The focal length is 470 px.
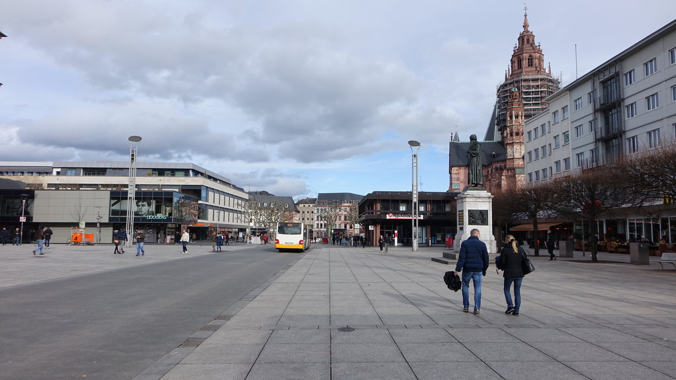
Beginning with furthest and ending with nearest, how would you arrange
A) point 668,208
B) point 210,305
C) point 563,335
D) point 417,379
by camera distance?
point 668,208
point 210,305
point 563,335
point 417,379

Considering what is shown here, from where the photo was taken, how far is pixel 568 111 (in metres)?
54.2

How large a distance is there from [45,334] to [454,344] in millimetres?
6002

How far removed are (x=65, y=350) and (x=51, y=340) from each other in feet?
2.29

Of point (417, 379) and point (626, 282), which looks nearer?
point (417, 379)

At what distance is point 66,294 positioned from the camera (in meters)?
11.2

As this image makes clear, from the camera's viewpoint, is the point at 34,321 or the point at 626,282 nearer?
the point at 34,321

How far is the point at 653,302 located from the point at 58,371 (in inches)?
461

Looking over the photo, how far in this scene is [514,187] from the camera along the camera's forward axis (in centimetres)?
4766

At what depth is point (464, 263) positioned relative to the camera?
9016 millimetres

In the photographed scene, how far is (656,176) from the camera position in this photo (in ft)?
63.9

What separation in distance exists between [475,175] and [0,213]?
2389 inches

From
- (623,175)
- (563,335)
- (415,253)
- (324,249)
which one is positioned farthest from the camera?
(324,249)

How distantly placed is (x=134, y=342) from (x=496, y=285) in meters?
10.6

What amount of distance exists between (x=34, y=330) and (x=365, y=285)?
8.65 meters

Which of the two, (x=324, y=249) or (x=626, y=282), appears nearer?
(x=626, y=282)

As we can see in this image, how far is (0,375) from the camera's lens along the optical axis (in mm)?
5023

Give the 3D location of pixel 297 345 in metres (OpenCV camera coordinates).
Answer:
(-0.55, 2.12, 6.32)

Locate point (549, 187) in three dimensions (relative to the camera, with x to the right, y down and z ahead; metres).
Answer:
(14.76, -0.20, 32.50)

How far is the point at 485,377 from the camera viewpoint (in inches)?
194

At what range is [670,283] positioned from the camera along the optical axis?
49.3ft

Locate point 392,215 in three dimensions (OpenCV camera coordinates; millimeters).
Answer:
(7571, 3609, 64875)

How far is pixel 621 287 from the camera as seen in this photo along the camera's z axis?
13820 millimetres
